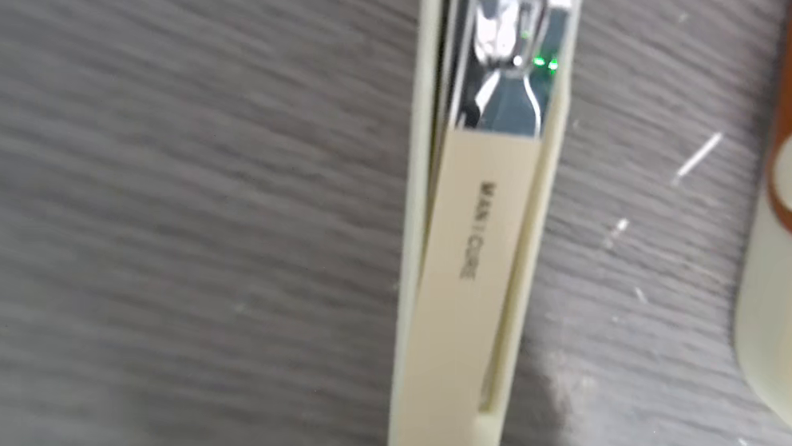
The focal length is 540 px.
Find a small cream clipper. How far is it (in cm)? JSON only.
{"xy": [517, 103], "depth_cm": 6.8}
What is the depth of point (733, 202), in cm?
9.1
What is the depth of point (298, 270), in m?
0.080
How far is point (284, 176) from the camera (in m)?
0.075
